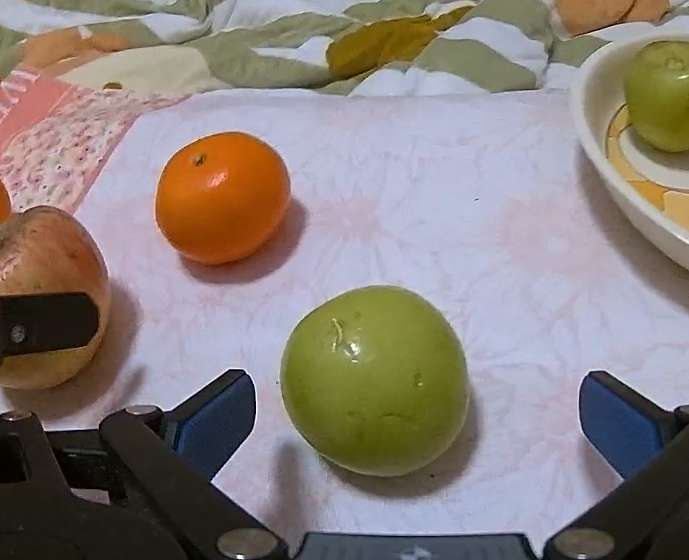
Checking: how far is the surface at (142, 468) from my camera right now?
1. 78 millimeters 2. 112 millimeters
1
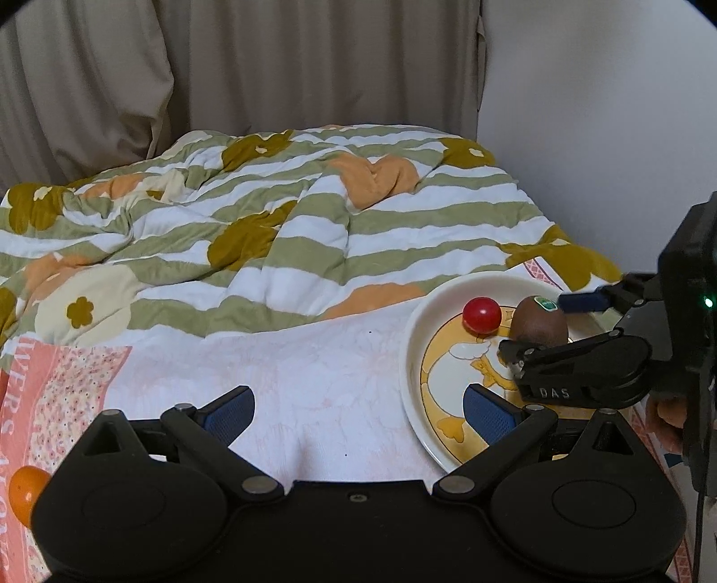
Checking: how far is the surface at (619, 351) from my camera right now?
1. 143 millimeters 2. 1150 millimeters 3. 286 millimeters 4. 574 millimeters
1
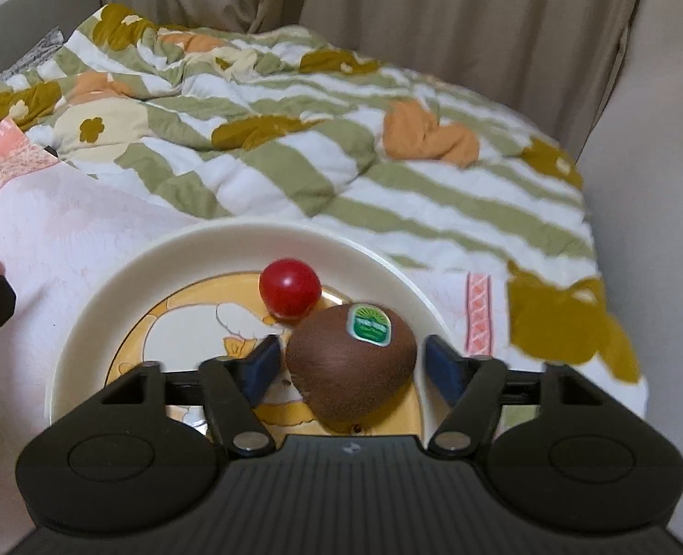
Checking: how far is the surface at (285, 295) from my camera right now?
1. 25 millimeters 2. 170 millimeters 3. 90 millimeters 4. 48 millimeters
2
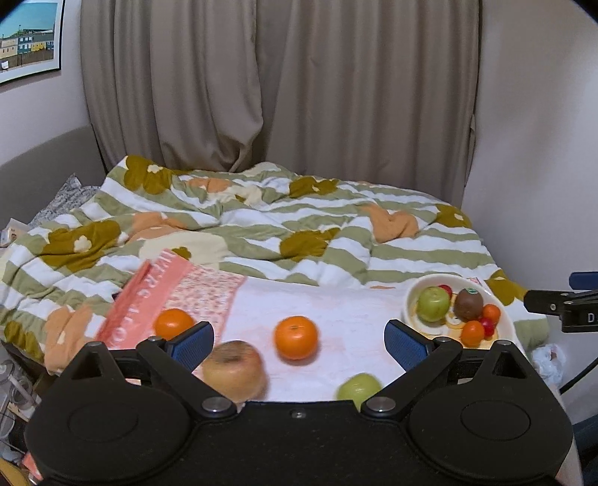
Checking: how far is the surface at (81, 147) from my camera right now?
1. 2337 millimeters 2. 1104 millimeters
2
